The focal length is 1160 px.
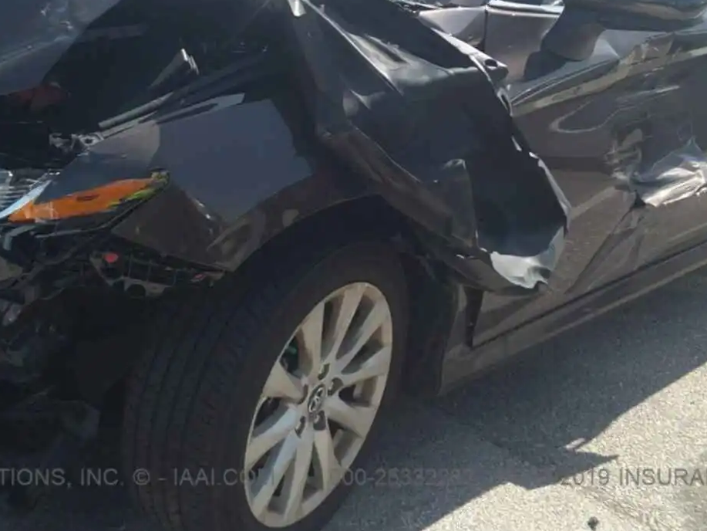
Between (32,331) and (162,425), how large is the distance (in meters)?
0.35

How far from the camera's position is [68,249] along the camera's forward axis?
6.67ft

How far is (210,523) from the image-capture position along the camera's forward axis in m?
2.52

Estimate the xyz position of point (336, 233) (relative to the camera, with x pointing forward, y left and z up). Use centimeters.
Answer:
(252, 4, 7)

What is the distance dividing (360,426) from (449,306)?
37 cm

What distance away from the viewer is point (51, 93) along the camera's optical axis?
7.41 feet

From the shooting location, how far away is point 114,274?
83.2 inches

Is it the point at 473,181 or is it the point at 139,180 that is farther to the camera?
the point at 473,181

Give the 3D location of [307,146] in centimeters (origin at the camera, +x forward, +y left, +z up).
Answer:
(230, 9, 24)

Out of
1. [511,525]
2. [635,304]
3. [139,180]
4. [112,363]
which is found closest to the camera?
[139,180]

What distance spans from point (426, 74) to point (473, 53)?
0.51 feet

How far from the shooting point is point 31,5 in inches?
84.9

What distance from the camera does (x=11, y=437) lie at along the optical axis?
8.04 ft

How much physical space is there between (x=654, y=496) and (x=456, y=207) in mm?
1264

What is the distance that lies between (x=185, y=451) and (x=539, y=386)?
1537 mm

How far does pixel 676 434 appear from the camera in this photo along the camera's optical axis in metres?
3.52

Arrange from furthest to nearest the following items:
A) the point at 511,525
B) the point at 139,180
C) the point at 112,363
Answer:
the point at 511,525 → the point at 112,363 → the point at 139,180

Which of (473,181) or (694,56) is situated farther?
(694,56)

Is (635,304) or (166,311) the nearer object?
(166,311)

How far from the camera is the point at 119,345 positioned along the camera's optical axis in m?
2.38

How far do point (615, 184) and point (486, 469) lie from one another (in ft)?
2.79

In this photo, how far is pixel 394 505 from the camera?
3.03m

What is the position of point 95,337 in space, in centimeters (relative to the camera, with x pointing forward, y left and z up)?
(234, 52, -15)
